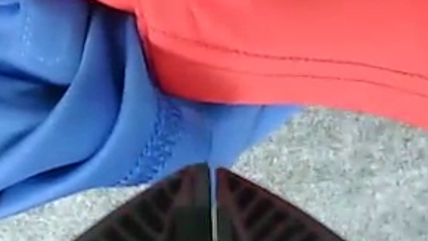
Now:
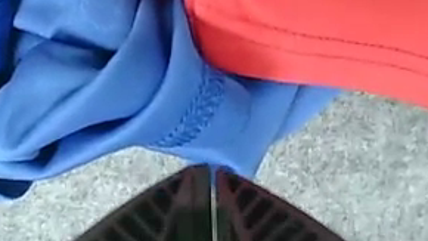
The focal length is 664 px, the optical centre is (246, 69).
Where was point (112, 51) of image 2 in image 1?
[62, 85]
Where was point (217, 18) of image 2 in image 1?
[173, 44]
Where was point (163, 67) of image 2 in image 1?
[115, 105]
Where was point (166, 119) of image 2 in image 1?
[120, 160]
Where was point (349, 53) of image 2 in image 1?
[314, 72]
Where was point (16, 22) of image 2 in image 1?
out of view
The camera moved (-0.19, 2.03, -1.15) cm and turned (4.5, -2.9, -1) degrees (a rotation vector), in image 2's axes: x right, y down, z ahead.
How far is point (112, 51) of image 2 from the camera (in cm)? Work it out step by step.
In image 1: (62, 85)
Lens distortion: small
Corrected for the turn = (62, 85) rotated by (-4.5, 2.9, 1) degrees = (96, 134)
Shift in y = 134 - 51 = 83 px
Pixels from centre = 134 - 69 = 65 px
Depth = (focal length * move down - pixels from centre * move ahead) / shift = (664 * 2.03 - 65 * (-1.15)) / 83 = (1347.92 - (-74.75)) / 83 = 1422.67 / 83 = 17.1 cm
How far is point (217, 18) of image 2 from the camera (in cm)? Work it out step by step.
In image 1: (173, 44)
Lens distortion: small
Corrected for the turn = (173, 44) rotated by (-4.5, 2.9, 1) degrees = (207, 95)
Shift in y = 95 - 18 = 77 px
Pixels from centre = 95 - 69 = 26 px
Depth = (focal length * move down - pixels from centre * move ahead) / shift = (664 * 2.03 - 26 * (-1.15)) / 77 = (1347.92 - (-29.9)) / 77 = 1377.82 / 77 = 17.9 cm
